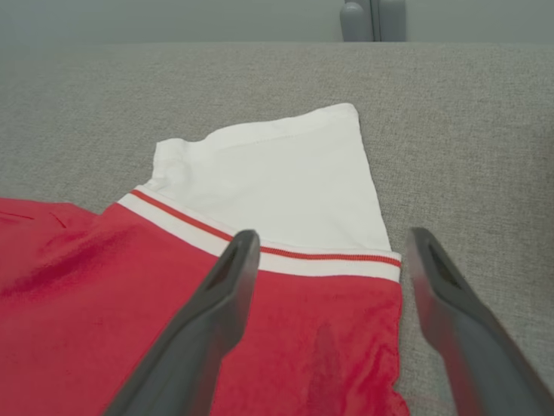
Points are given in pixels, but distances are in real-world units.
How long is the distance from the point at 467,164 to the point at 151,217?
0.18 metres

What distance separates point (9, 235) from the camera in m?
0.24

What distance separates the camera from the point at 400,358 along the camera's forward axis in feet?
0.48

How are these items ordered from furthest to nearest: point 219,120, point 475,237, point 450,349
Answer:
point 219,120 → point 475,237 → point 450,349

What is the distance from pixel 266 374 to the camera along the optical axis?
0.15m

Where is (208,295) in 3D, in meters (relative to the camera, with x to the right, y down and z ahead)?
(-0.015, 0.019, 0.083)

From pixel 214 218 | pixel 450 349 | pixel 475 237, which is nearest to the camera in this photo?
pixel 450 349

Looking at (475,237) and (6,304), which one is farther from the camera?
(6,304)

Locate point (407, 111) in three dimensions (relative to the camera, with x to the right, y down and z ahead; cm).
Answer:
(8.2, -6.1, 22.7)

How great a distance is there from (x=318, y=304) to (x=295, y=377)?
31 millimetres

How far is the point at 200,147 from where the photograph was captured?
248 mm

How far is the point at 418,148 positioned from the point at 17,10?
0.95 m

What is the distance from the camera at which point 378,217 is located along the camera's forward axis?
0.605 ft

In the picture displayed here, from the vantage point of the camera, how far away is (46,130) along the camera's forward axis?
321mm

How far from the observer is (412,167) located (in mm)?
198

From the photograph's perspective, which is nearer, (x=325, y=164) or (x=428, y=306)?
(x=428, y=306)

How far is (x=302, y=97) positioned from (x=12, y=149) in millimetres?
240

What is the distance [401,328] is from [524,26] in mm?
551

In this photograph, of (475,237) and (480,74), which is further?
(480,74)

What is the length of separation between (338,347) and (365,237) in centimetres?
5.4

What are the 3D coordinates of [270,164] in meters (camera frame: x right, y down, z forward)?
(-0.003, -0.026, 0.225)

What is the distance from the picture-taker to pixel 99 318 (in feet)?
0.62

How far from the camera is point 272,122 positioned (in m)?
0.25
